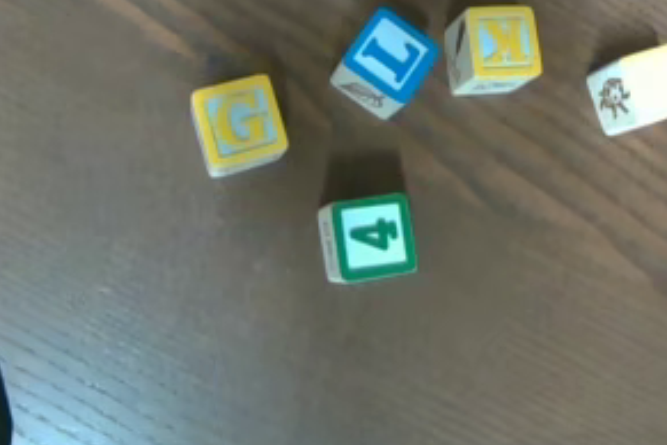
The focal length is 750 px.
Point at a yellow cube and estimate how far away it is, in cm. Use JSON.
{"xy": [234, 108], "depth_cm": 27.8}
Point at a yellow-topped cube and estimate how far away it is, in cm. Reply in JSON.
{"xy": [493, 56], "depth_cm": 30.4}
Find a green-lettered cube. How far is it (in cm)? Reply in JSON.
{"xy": [367, 239], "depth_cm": 28.0}
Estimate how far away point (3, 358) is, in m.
0.27
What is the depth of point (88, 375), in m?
0.28
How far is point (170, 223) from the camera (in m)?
0.29
